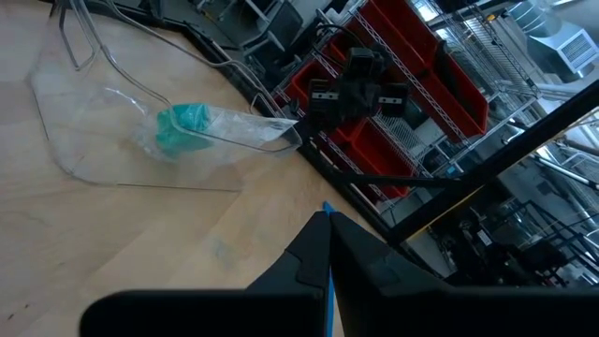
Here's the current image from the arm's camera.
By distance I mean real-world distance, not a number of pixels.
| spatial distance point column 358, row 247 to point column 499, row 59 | 14.3 feet |
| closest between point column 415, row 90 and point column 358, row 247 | point column 358, row 247 |
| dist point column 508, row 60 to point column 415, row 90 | 7.2 feet |
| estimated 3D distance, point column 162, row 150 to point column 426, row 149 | 7.9 feet |
